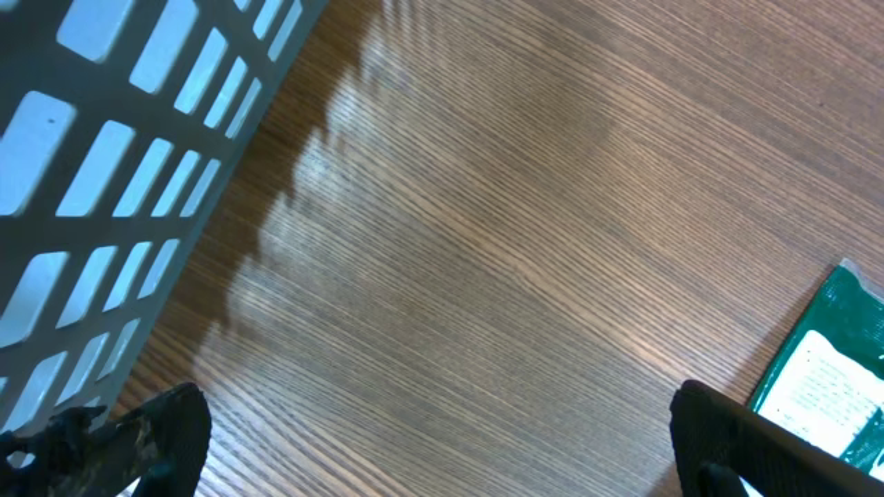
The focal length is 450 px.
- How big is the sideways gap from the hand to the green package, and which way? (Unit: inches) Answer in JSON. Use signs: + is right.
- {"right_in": 7.9}
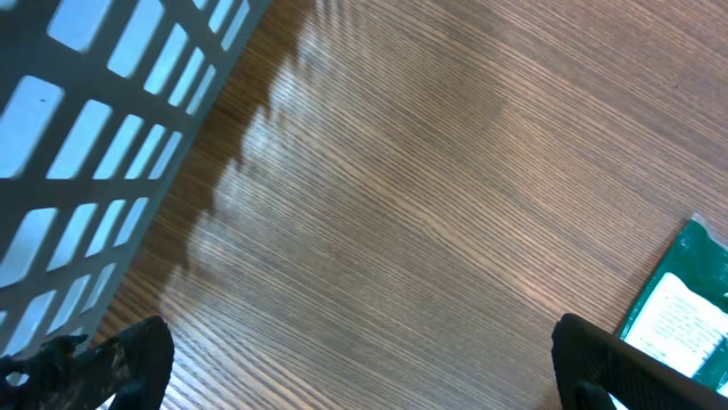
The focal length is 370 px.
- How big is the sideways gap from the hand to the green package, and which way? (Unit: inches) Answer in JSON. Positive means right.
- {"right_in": 7.9}
